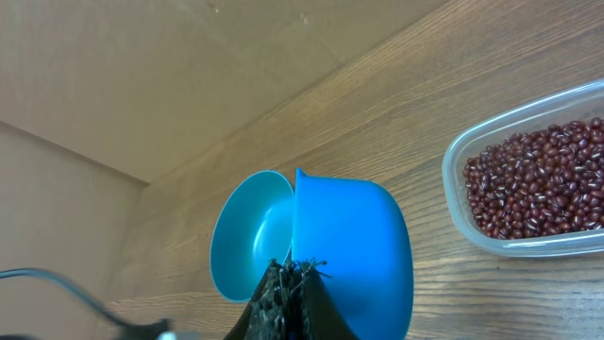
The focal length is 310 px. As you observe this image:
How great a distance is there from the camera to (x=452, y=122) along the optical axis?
37.1 cm

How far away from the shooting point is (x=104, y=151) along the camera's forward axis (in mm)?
867

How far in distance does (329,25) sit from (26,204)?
894 millimetres

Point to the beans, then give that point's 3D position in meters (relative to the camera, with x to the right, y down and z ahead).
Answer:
[538, 179], at (0.189, 0.009, 0.240)

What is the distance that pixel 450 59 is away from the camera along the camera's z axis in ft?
1.35

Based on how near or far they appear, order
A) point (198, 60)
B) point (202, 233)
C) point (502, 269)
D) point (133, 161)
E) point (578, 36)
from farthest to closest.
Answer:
point (133, 161) > point (202, 233) > point (198, 60) > point (578, 36) > point (502, 269)

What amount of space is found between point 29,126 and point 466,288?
100.9 cm

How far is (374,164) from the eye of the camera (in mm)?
425

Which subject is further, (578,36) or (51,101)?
(51,101)

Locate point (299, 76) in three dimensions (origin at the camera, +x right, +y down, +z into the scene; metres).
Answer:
(0.000, -0.180, 0.601)

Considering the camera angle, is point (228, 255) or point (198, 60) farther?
point (198, 60)

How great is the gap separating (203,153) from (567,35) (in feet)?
2.49

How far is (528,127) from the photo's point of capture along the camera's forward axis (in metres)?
0.26

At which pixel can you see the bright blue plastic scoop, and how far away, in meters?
[359, 246], 0.105 meters

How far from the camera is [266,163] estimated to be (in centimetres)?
60.8

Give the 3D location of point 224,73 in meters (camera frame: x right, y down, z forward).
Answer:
(-0.148, -0.188, 0.602)

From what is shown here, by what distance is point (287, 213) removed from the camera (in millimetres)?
445

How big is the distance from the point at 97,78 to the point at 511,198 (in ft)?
2.42

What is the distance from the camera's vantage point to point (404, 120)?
16.60 inches
